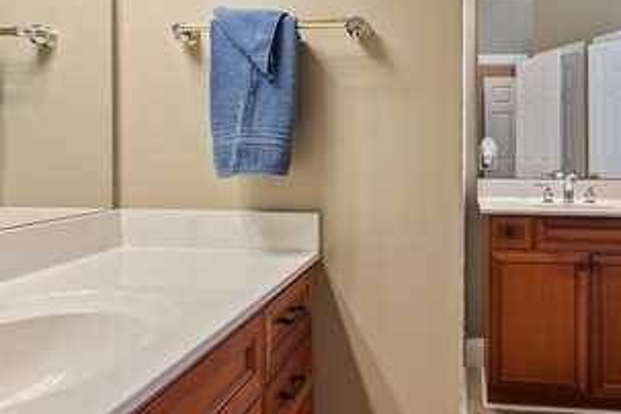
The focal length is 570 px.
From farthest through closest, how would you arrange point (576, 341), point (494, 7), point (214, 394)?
point (494, 7) → point (576, 341) → point (214, 394)

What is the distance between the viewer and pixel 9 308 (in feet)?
3.74

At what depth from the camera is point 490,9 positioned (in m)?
2.79

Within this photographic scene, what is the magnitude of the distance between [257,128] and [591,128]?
6.62 feet

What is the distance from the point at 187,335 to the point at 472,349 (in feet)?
7.67

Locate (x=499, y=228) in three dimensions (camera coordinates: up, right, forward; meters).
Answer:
(-0.09, 0.83, 2.40)

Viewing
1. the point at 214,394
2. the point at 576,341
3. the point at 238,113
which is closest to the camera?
the point at 214,394

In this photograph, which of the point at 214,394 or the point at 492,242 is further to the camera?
the point at 492,242

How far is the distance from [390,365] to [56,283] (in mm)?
817

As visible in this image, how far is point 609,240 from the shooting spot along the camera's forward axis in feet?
7.49

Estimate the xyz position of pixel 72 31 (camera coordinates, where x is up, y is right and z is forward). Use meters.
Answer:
(0.45, -0.59, 1.52)

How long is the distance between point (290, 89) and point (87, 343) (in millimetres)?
703

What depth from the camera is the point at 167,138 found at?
5.33ft

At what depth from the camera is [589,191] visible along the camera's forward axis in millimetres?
2691

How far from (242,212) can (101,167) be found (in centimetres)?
40

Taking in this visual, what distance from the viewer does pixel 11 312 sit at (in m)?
1.11

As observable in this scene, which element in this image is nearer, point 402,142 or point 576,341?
point 402,142

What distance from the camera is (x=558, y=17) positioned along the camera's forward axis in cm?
271

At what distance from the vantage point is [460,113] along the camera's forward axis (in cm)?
143

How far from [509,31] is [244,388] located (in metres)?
2.39

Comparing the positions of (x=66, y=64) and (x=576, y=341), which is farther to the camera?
(x=576, y=341)

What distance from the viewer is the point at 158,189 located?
1.64 meters

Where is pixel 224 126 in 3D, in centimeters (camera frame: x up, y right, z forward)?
(21, -20, 145)
